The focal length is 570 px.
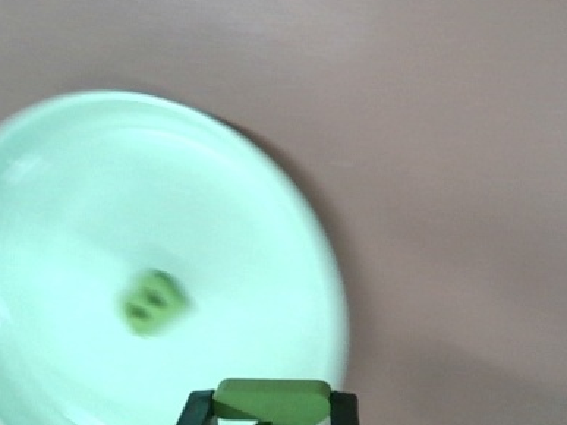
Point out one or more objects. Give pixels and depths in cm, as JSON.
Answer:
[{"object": "green plate", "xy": [10, 312], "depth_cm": 29.6}]

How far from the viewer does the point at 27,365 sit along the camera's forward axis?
299 millimetres

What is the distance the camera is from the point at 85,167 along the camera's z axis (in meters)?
0.27

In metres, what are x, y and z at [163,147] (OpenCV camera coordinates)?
(-0.054, -0.029, 0.261)

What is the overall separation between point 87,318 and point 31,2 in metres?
0.15

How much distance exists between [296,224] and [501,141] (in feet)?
0.30

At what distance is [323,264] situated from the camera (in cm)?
23.3

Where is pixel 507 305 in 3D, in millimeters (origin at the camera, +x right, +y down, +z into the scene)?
(98, 41, 244)

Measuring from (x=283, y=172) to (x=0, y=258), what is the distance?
0.15 meters

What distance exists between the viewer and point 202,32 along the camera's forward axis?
0.26 m

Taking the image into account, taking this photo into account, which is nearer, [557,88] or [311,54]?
[557,88]

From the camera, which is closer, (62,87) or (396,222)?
(396,222)

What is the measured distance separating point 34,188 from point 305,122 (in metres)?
0.14

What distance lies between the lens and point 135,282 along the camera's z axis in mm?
278

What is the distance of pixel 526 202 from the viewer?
235mm

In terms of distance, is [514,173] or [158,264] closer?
[514,173]

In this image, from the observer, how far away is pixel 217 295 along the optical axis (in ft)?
0.89

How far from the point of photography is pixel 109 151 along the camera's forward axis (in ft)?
0.88
